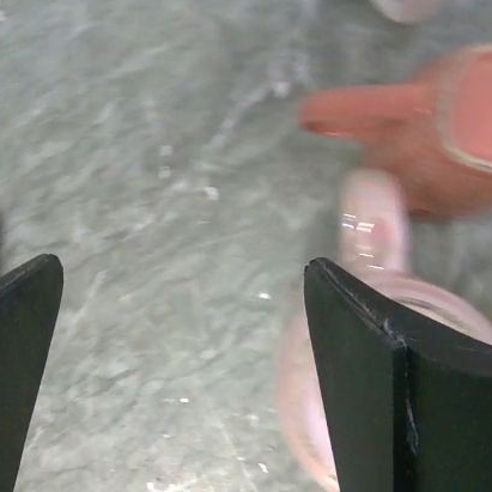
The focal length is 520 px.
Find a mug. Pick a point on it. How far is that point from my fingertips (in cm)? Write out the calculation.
Where the fingertips would meet: pixel (182, 267), depth ~ 14.9 cm
Mug: pixel (469, 129), depth ~ 19.4 cm
Forward = object depth - fingertip depth = 19.4 - 14.9 = 4.5 cm
Right of the fingertips ~ 10.6 cm
Down from the fingertips ~ -4.6 cm
Total distance = sqrt(forward**2 + right**2 + down**2) = sqrt(4.5**2 + 10.6**2 + (-4.6)**2) = 12.4 cm
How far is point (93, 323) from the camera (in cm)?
32.1
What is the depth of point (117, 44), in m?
0.329
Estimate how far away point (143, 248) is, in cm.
31.9
